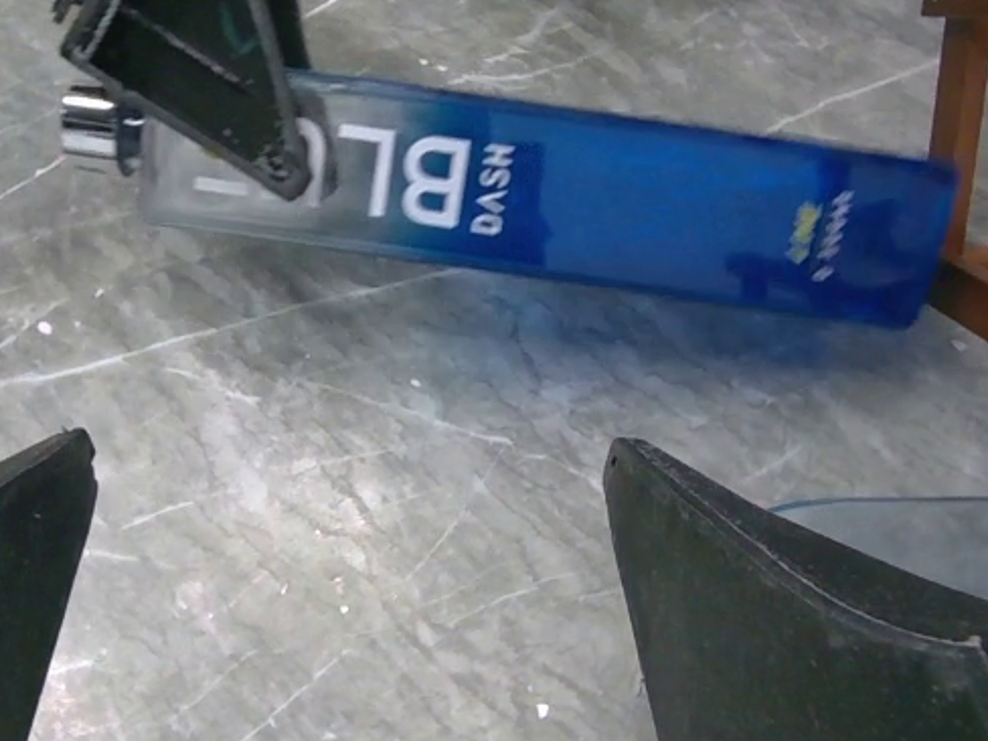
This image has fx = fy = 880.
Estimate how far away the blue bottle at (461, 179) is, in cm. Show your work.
Physical size ≈ 30.5 cm
Opposite edges: (64, 123), (940, 247)
Size in the image = √((940 − 64)² + (247 − 123)²) = 885 px
Distance from the camera = focal length × physical size / size in the image = 880 × 30.5 / 885 = 30.3 cm
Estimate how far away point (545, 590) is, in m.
0.33
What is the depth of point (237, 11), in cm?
28.0
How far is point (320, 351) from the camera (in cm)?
38.0
